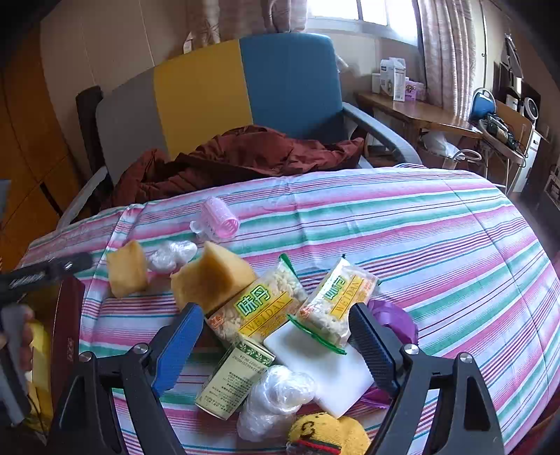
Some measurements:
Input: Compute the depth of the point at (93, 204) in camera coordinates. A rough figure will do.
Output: 74 centimeters
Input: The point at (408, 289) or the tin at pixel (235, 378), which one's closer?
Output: the tin at pixel (235, 378)
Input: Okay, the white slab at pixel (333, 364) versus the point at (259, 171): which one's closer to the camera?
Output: the white slab at pixel (333, 364)
